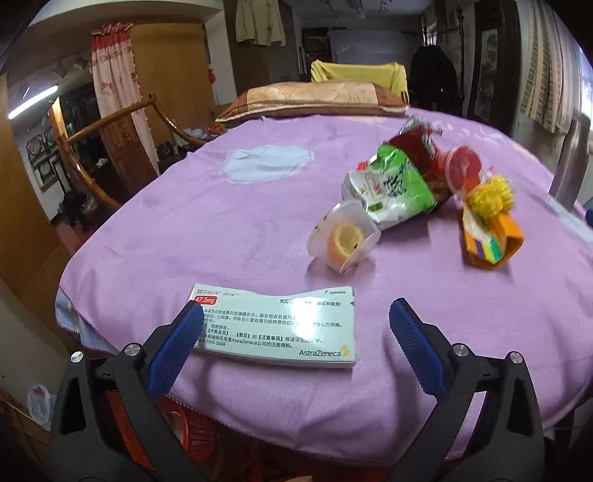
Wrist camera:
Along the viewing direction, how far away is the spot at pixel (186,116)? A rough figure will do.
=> 1.86 m
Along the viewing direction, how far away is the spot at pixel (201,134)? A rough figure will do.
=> 1.95 m
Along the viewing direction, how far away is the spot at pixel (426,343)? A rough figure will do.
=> 0.07 m
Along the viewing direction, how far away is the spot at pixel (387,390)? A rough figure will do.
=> 0.10 m
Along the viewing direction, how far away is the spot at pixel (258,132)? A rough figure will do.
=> 0.49 m
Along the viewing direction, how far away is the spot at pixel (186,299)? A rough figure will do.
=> 0.15 m
